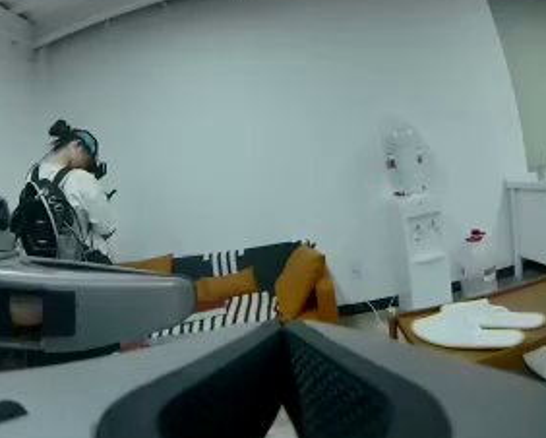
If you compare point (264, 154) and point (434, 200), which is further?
point (264, 154)

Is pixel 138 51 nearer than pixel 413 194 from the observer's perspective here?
No

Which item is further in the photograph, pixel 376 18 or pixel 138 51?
pixel 138 51

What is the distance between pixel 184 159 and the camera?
2.137 metres

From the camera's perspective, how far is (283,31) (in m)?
1.935

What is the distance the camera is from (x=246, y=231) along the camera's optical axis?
216.4 centimetres

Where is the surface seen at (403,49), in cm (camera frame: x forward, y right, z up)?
(185.9, 99.8, 127.2)

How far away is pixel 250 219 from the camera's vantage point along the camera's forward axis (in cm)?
214.9

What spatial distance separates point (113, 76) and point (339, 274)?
8.083 ft

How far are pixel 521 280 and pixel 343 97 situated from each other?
200.1cm

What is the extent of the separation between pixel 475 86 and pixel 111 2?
10.121 feet

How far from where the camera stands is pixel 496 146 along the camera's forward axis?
1.874 meters

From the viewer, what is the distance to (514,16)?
1.774 meters

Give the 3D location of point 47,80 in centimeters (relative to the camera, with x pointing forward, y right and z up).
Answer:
(218.6, -217.6, 125.3)

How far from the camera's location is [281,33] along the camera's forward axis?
6.362 ft

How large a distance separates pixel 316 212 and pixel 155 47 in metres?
1.867

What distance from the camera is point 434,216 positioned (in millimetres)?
1736

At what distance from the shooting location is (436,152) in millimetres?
1939

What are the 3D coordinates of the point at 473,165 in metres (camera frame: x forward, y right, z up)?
(1.916, 1.529, 0.374)

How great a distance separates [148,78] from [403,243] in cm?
230.1

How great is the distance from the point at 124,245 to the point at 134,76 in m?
1.391
